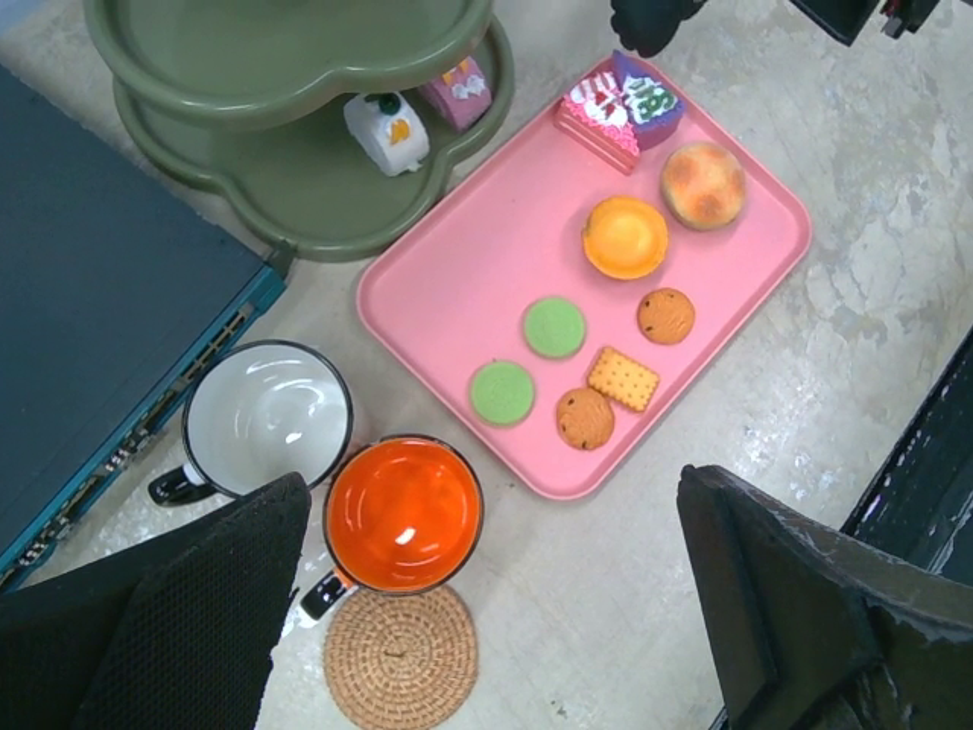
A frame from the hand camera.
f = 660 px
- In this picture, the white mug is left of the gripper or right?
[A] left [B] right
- [A]
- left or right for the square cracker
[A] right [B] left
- [A]
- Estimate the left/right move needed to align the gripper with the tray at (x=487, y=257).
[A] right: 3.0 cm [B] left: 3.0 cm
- [B]
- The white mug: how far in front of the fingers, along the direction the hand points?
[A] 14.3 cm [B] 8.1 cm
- [A]
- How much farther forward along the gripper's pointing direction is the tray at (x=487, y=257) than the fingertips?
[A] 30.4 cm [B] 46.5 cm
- [A]
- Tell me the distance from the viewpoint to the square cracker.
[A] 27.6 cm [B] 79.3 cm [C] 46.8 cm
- [C]
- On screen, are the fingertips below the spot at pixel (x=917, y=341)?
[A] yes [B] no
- [A]
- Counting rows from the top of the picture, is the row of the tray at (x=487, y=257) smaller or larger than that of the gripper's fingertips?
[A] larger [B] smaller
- [B]
